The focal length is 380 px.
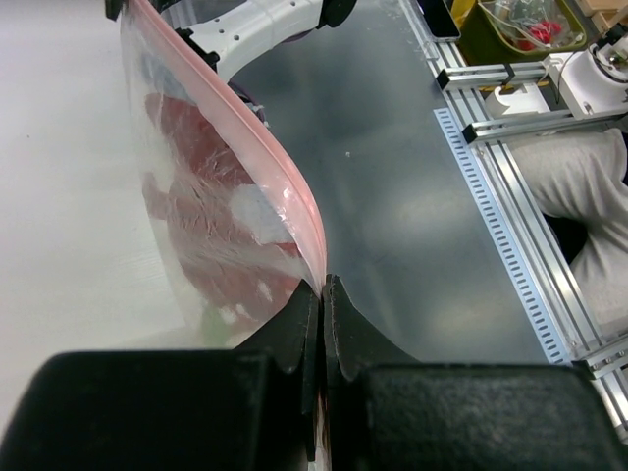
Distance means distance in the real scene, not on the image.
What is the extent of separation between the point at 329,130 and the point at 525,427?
0.628 metres

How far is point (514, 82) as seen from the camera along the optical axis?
0.770 m

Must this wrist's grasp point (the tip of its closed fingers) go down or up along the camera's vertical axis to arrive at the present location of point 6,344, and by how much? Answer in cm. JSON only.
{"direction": "down", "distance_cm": 10.1}

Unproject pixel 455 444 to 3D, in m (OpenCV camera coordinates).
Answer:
(0.011, 0.016, 0.030)

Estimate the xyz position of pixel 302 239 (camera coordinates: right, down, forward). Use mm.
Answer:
(-5, 1, 120)

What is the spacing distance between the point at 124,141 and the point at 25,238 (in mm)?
177

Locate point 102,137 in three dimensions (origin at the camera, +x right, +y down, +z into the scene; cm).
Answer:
(-30.2, -13.7, 53.0)

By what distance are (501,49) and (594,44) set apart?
428 millimetres

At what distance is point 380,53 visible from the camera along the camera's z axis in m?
0.723

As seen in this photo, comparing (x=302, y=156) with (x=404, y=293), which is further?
(x=302, y=156)

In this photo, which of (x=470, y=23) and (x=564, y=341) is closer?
(x=564, y=341)

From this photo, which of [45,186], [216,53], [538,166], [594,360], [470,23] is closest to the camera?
[216,53]

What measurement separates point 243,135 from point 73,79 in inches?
22.17

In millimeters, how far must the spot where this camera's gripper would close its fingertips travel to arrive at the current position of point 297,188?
43

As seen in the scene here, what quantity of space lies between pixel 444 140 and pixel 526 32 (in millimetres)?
805

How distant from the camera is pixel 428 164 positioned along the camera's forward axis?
0.657 m

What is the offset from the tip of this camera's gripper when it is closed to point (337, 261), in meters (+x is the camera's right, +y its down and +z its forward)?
(0.025, 0.017, 0.404)

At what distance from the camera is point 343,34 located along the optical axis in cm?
71.7

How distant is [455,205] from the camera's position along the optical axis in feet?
2.100

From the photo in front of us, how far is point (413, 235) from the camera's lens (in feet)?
1.965

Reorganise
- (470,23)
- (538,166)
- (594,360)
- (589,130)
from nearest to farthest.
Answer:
(594,360)
(538,166)
(589,130)
(470,23)

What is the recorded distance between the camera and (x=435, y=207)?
62.7cm

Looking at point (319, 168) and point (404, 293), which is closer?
point (404, 293)

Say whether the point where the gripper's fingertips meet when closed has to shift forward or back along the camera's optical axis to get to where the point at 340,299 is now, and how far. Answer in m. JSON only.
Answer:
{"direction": "back", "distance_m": 0.033}

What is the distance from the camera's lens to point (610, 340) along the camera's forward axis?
62.1cm

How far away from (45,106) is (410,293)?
0.579 meters

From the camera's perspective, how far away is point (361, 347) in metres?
0.083
